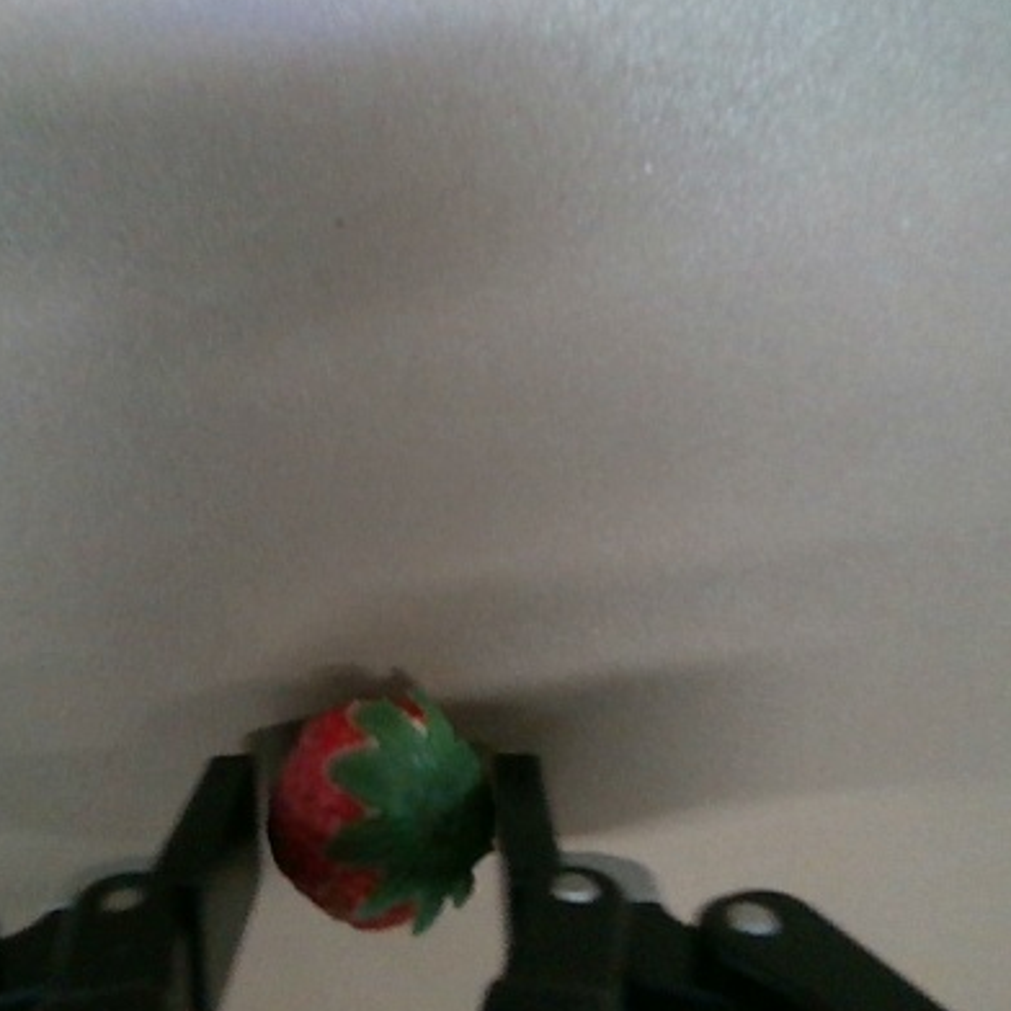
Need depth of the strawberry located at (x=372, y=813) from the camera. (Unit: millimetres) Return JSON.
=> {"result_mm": 136}
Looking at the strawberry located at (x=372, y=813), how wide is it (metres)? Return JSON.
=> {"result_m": 0.03}
